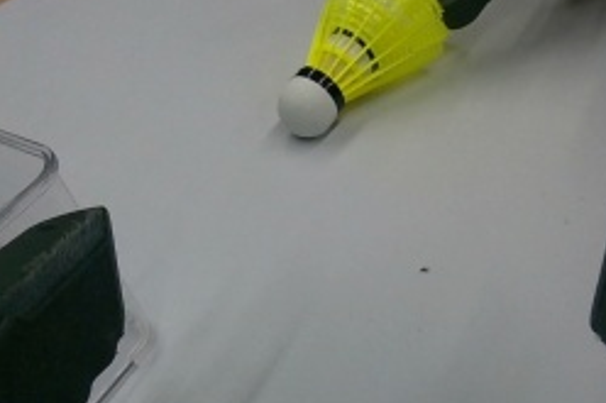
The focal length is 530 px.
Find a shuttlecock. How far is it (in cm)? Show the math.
Location: (379, 37)
Edge pixels: (318, 20), (420, 67)
Span in pixels = sqrt((420 - 318)**2 + (67 - 20)**2) = 112 px
True span ~ 5.3 cm
Distance from the camera = focal length * true span / span in pixels = 530 * 5.3 / 112 = 25.1 cm
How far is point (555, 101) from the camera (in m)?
0.242
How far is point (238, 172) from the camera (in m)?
0.237
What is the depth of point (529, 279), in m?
0.181
